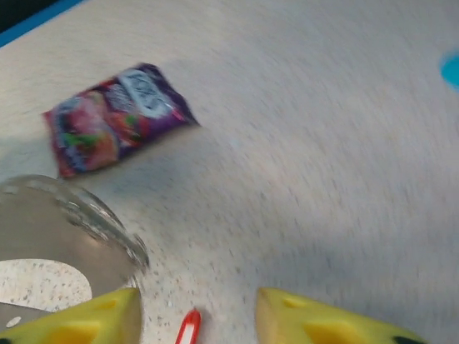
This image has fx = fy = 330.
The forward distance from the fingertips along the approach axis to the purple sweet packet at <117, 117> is 28.8 centimetres.
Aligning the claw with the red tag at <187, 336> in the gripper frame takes 0.6 centimetres left and 14.0 centimetres down.
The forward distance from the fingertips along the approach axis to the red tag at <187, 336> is 10.1 centimetres.
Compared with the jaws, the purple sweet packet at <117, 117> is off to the left.
